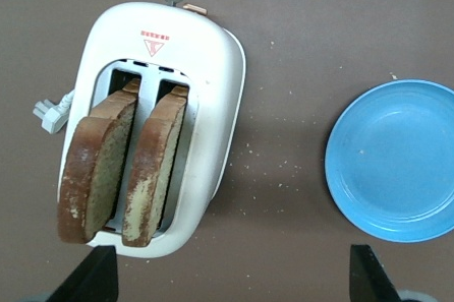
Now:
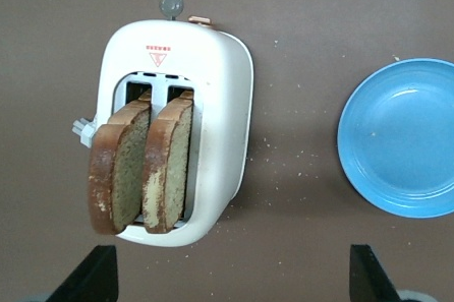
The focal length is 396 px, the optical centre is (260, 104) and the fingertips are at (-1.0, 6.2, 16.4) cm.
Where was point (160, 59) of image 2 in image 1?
[155, 48]
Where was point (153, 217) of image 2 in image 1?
[134, 229]
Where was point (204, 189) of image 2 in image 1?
[188, 198]
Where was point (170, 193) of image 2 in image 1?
[155, 203]
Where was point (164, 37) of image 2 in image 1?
[163, 24]
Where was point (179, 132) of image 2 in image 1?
[172, 134]
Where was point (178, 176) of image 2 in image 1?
[163, 182]
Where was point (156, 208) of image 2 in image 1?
[139, 220]
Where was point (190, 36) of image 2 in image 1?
[193, 27]
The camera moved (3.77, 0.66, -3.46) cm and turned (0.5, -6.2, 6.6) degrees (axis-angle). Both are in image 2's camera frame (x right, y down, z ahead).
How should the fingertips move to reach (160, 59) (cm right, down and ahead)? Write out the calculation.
Same point in image 1: (155, 48)
Lens distortion: small
Corrected for the turn = (155, 48) rotated by (-0.5, 6.2, -6.6) degrees = (194, 62)
Parallax in x = 194 - 160 = 34 px
Pixels from centre = 194 - 260 = -66 px
Depth = (focal length * move right - pixels from centre * move ahead) / parallax = (396 * 3.77 - (-66) * (-3.46)) / 34 = (1492.92 - 228.36) / 34 = 1264.56 / 34 = 37.2 cm
Right of the camera = (x - centre x) * depth / focal length = (160 - 260) * 37.2 / 396 = -9.4 cm
Down from the camera = (y - centre y) * depth / focal length = (59 - 104) * 37.2 / 396 = -4.2 cm
From the fingertips = (right, down, depth) - fingertips = (-9.4, -4.2, 37.2) - (-1.0, 6.2, 16.4) = (-8.4, -10.4, 20.8) cm
Between the fingers? no
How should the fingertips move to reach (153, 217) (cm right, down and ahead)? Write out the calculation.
Same point in image 1: (134, 229)
Lens distortion: small
Corrected for the turn = (134, 229) rotated by (-0.5, 6.2, -6.6) degrees = (194, 240)
Parallax in x = 194 - 153 = 41 px
Pixels from centre = 194 - 260 = -66 px
Depth = (focal length * move right - pixels from centre * move ahead) / parallax = (396 * 3.77 - (-66) * (-3.46)) / 41 = (1492.92 - 228.36) / 41 = 1264.56 / 41 = 30.8 cm
Right of the camera = (x - centre x) * depth / focal length = (153 - 260) * 30.8 / 396 = -8.3 cm
Down from the camera = (y - centre y) * depth / focal length = (217 - 104) * 30.8 / 396 = 8.8 cm
From the fingertips = (right, down, depth) - fingertips = (-8.3, 8.8, 30.8) - (-1.0, 6.2, 16.4) = (-7.3, 2.6, 14.4) cm
Between the fingers? no
